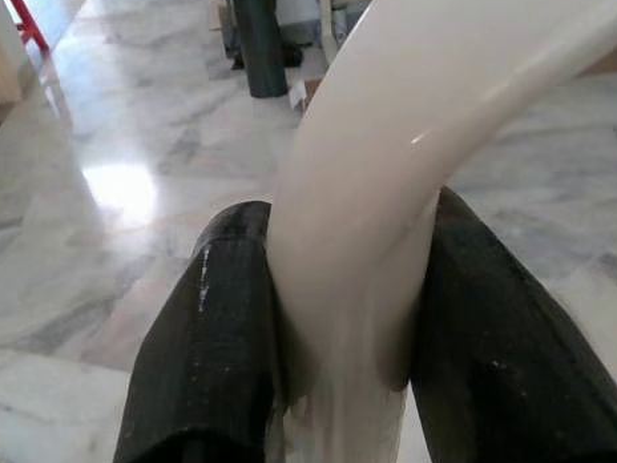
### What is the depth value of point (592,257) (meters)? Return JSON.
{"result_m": 1.04}

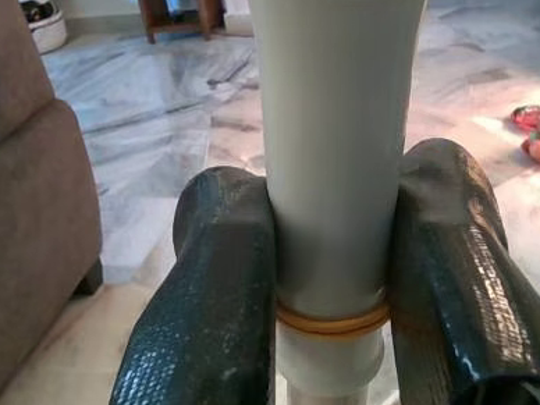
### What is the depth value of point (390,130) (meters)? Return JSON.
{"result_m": 0.07}

